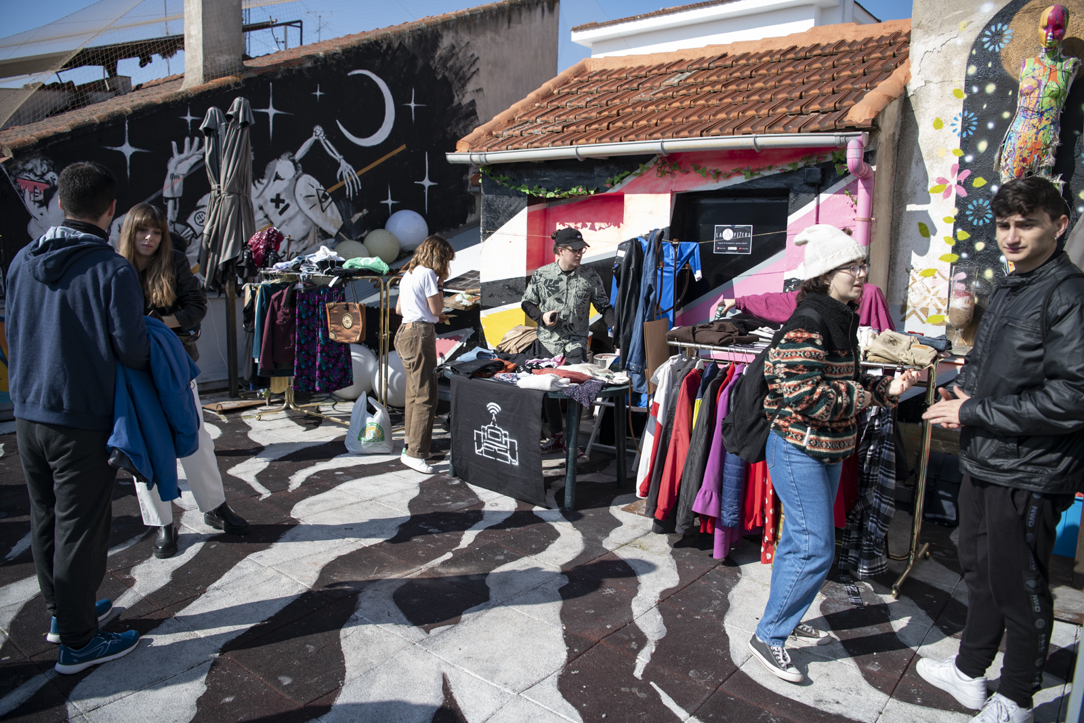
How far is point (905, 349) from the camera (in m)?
3.760
